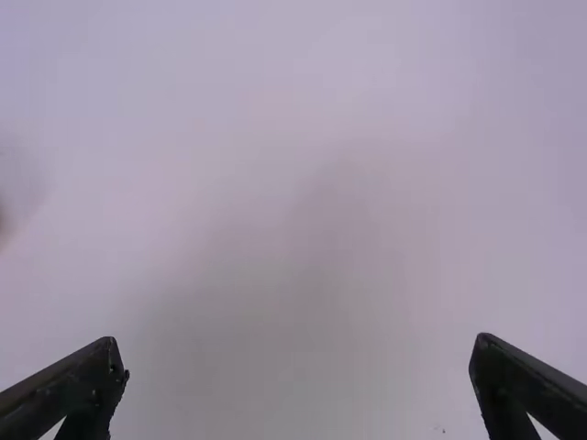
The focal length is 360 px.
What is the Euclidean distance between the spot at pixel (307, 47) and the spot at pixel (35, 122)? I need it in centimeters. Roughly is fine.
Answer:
roughly 14 cm
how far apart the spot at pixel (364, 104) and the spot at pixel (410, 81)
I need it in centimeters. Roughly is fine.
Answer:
Best guess: 3 cm.
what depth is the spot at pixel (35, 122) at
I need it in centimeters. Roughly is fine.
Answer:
It's 16 cm away.
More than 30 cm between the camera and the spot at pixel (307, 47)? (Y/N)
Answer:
N
